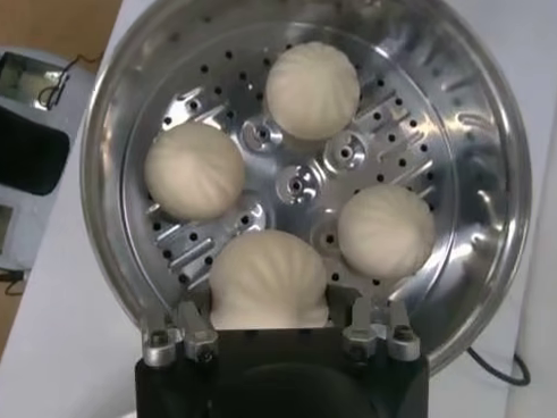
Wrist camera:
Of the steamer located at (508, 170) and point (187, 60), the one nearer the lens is the steamer located at (508, 170).
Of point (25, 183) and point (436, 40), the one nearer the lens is point (436, 40).
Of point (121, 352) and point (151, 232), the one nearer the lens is point (151, 232).
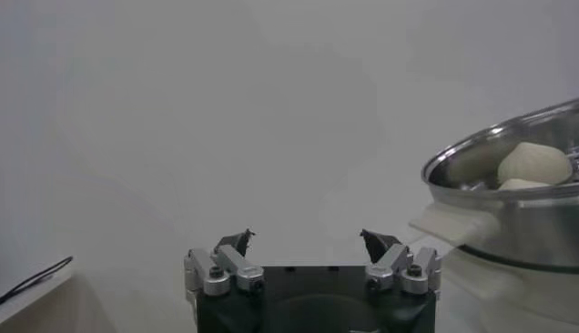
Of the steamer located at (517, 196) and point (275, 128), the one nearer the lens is the steamer located at (517, 196).
